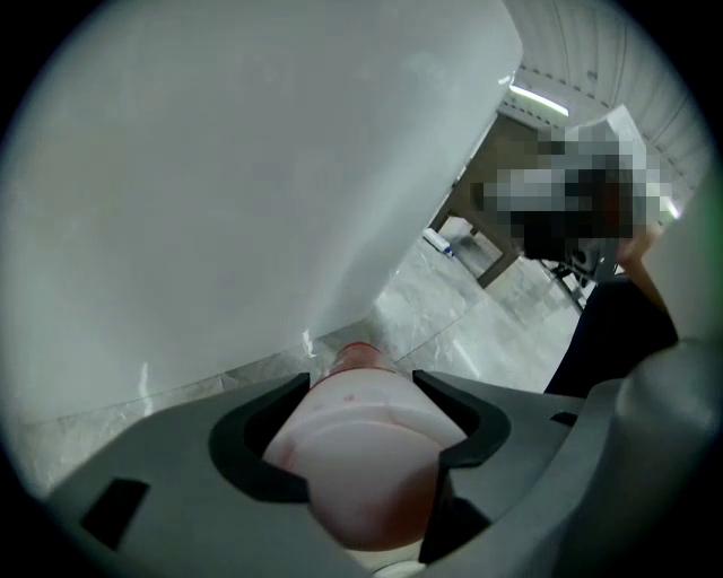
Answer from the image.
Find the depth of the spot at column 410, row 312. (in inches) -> 19.7 in
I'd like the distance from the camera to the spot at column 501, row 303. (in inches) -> 28.9 in
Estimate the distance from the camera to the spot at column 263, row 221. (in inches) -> 4.6 in
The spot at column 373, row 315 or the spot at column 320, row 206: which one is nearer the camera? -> the spot at column 320, row 206
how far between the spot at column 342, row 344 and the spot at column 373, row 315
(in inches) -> 4.8 in
